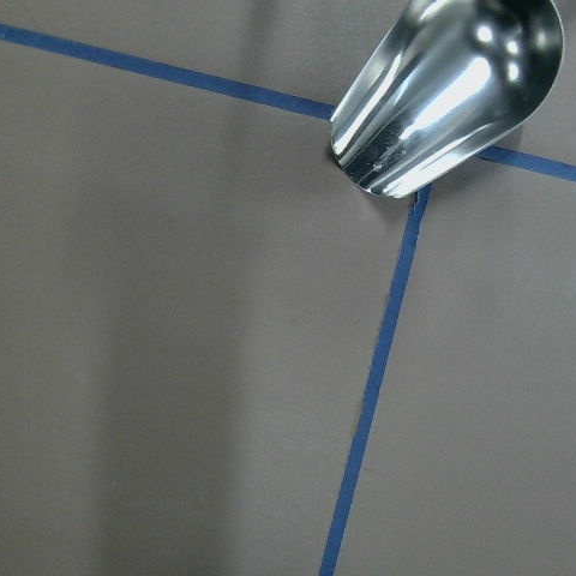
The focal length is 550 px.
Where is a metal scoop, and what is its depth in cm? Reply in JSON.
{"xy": [461, 69], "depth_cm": 33.9}
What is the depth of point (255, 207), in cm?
36.6
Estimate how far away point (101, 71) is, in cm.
35.8
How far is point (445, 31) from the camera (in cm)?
33.7
